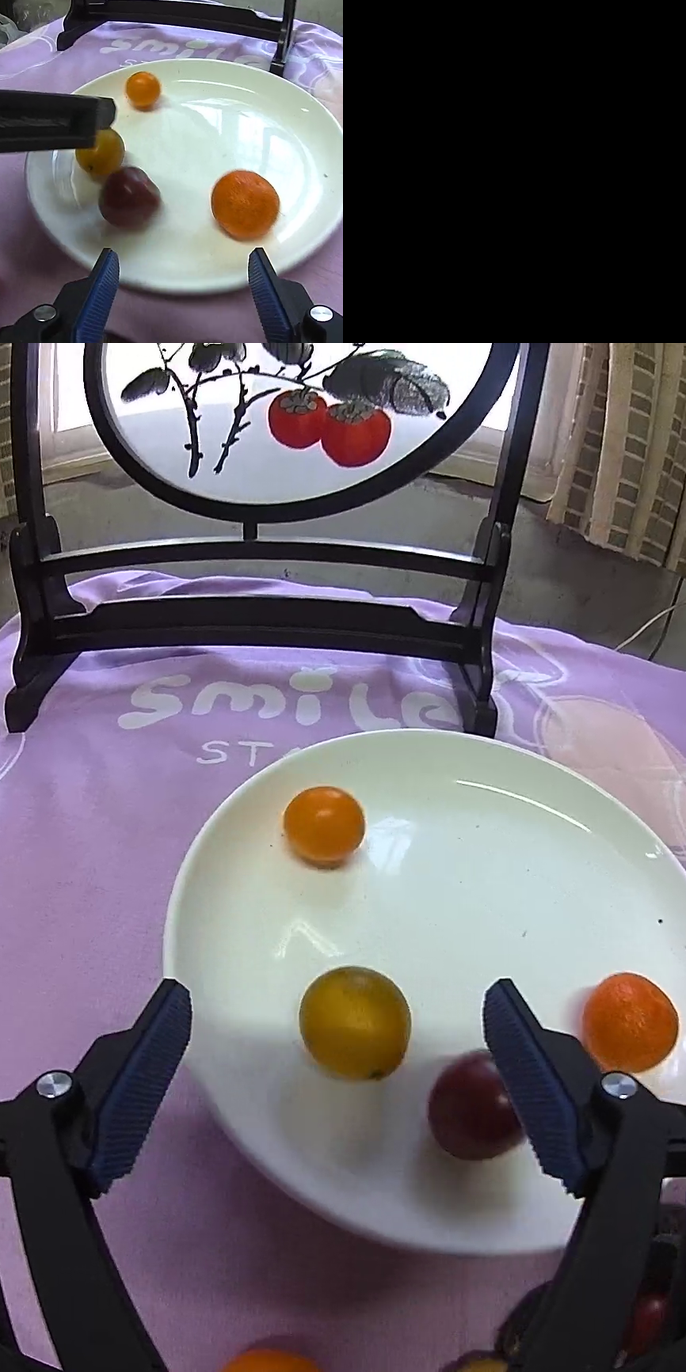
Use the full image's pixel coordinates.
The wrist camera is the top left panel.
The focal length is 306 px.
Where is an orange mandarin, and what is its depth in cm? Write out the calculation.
Pixel: (246, 205)
Opposite edges: (218, 179), (270, 231)
Size in the image = √((270 - 218)² + (231 - 179)²) = 74 px
Real size ≈ 4.5 cm
Distance from the camera = focal length · real size / size in the image = 306 · 4.5 / 74 = 18.6 cm
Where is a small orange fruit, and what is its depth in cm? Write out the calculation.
Pixel: (142, 89)
Opposite edges: (124, 91), (161, 91)
Size in the image = 161 - 124 = 37 px
Real size ≈ 3.5 cm
Distance from the camera = focal length · real size / size in the image = 306 · 3.5 / 37 = 28.9 cm
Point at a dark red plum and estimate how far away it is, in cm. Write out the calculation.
Pixel: (130, 196)
Opposite edges: (109, 223), (147, 175)
Size in the image = √((147 - 109)² + (223 - 175)²) = 61 px
Real size ≈ 3.8 cm
Distance from the camera = focal length · real size / size in the image = 306 · 3.8 / 61 = 19.1 cm
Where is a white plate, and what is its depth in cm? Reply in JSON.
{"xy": [306, 118], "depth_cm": 25.8}
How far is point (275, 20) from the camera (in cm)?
35.8
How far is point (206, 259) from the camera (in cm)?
18.4
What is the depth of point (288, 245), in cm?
17.3
